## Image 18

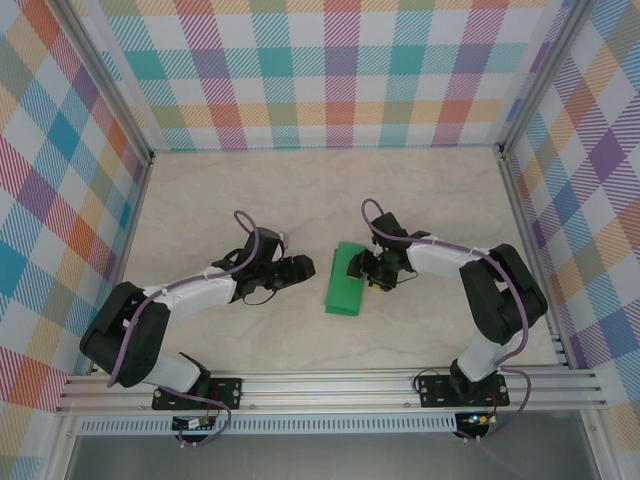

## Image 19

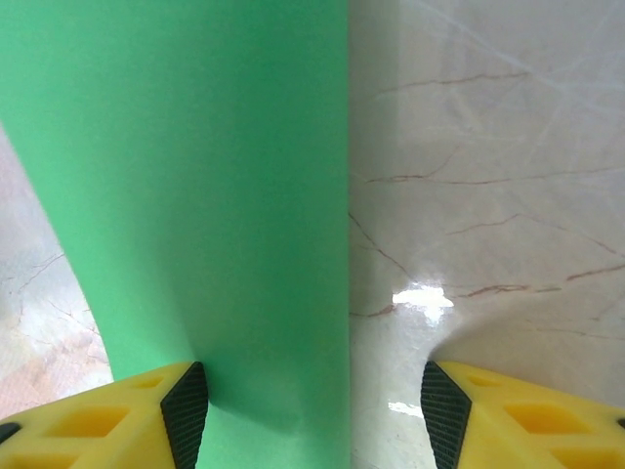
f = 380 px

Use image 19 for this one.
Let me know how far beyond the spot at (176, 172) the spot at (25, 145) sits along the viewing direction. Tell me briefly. By about 2.8 cm.
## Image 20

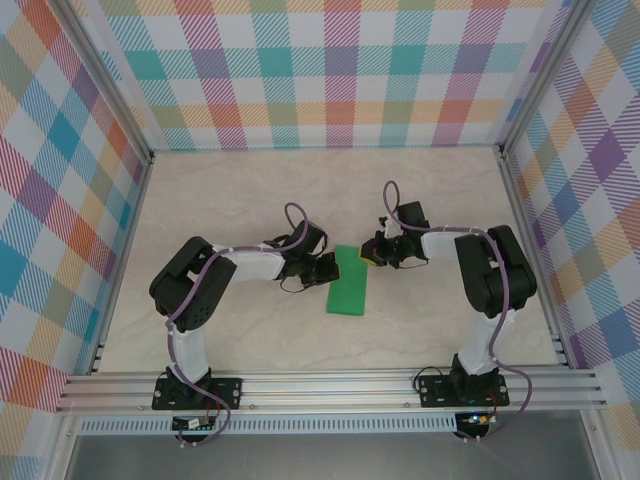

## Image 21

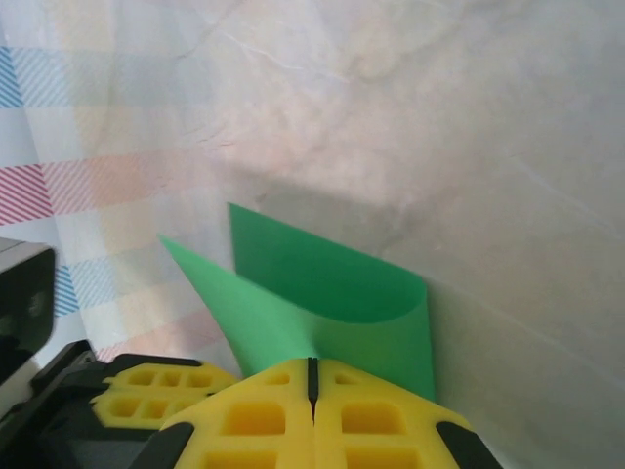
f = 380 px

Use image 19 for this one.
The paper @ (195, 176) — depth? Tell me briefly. 9.4 cm or so.
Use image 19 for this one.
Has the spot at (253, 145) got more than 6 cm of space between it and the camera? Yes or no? Yes.
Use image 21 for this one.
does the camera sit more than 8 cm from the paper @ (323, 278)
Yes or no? Yes.
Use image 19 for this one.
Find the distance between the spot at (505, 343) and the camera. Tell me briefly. I'd say 8.0 cm.
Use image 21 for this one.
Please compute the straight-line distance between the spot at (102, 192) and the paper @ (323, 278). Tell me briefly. It's about 26.0 cm.
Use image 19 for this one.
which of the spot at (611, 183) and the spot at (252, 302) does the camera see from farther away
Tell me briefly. The spot at (252, 302), I'd say.
